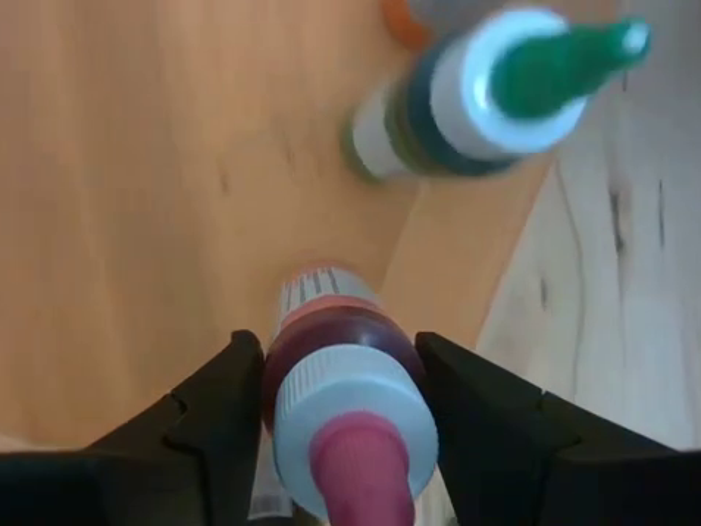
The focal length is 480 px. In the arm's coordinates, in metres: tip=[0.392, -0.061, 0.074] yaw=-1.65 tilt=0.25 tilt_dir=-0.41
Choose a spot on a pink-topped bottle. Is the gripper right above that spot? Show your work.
Pink-topped bottle: pixel (340, 404)
Going straight down, the gripper lands at: (341, 351)
Offset right in the picture ≈ -0.005 m
Offset up in the picture ≈ 0.001 m
Picture right, in the arm's axes = (cos(yaw), sin(yaw)) = (cos(-1.65), sin(-1.65)) = (-0.079, -0.997)
Picture up, in the arm's axes = (-sin(yaw), cos(yaw)) = (0.997, -0.079)
Move = offset right × picture right + offset up × picture up = -0.005 × (-0.079, -0.997) + 0.001 × (0.997, -0.079) = (0.001, 0.005) m
New position = tip + move = (0.392, -0.061) + (0.001, 0.005) = (0.393, -0.056) m
Distance to move = √(0.001² + 0.005²) = 0.005 m
Lined up (within 0.02 m)? 0.005 < 0.02, so yes
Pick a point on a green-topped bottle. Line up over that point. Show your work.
Green-topped bottle: pixel (485, 90)
Going straight down, the gripper lands at: (341, 351)
Offset right in the picture ≈ 0.026 m
Offset up in the picture ≈ 0.055 m
Picture right, in the arm's axes = (cos(yaw), sin(yaw)) = (cos(-1.65), sin(-1.65)) = (-0.079, -0.997)
Picture up, in the arm's axes = (-sin(yaw), cos(yaw)) = (0.997, -0.079)
Move = offset right × picture right + offset up × picture up = 0.026 × (-0.079, -0.997) + 0.055 × (0.997, -0.079) = (0.053, -0.030) m
New position = tip + move = (0.392, -0.061) + (0.053, -0.030) = (0.445, -0.091) m
Distance to move = √(0.053² + (-0.030)²) = 0.061 m
Lined up before the move (within 0.02 m)? 0.061 ≥ 0.02, so no
